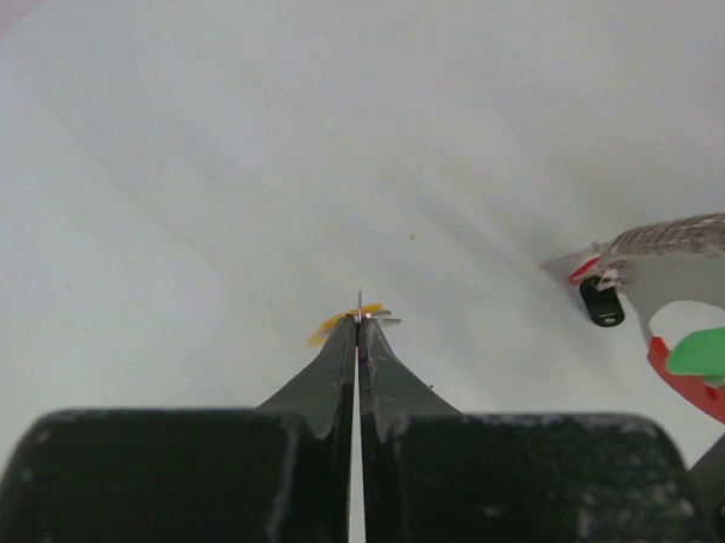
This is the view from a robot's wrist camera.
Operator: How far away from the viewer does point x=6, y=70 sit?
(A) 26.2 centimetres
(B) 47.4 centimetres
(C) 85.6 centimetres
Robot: B
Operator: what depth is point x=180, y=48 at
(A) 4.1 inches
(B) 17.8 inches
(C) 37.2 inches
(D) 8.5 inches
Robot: B
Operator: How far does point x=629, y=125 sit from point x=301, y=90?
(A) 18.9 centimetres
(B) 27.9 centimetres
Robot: B
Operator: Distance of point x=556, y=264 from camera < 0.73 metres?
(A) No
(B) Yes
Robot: B
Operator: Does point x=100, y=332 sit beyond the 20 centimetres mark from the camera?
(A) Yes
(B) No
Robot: A
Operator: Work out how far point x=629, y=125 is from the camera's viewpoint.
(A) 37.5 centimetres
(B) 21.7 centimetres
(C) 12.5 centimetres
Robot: A
